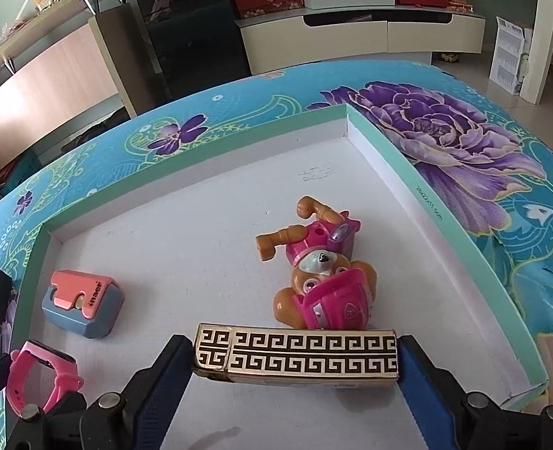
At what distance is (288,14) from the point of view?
1.049 meters

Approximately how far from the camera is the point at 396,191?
0.188m

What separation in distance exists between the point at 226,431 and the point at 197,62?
48.24 inches

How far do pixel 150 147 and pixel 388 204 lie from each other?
0.788 ft

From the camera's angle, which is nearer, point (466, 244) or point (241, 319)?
point (466, 244)

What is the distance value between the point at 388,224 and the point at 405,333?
0.070 metres

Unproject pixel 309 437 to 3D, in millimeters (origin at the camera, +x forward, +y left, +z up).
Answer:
(108, -14, -93)

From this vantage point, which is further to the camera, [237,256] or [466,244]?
[237,256]

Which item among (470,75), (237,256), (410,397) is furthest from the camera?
(470,75)

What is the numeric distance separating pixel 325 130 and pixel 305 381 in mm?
194

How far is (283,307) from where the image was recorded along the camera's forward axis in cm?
12.7

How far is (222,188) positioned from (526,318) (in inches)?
8.70

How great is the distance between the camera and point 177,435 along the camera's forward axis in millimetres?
117

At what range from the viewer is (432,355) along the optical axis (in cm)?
12.0

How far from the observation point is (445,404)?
6.2 cm

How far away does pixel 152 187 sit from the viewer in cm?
23.0

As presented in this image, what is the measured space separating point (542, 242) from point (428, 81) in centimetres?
24.0

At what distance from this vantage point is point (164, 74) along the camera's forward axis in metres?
1.046

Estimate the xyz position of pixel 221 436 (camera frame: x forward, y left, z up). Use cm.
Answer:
(11.5, 2.7, -9.8)

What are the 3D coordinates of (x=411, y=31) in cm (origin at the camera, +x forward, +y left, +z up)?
(111.0, -61.4, 93.5)

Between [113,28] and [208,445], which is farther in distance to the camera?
[113,28]

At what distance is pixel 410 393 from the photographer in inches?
3.29

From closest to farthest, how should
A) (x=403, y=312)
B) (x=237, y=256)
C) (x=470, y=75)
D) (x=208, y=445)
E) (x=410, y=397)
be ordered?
1. (x=410, y=397)
2. (x=208, y=445)
3. (x=403, y=312)
4. (x=237, y=256)
5. (x=470, y=75)
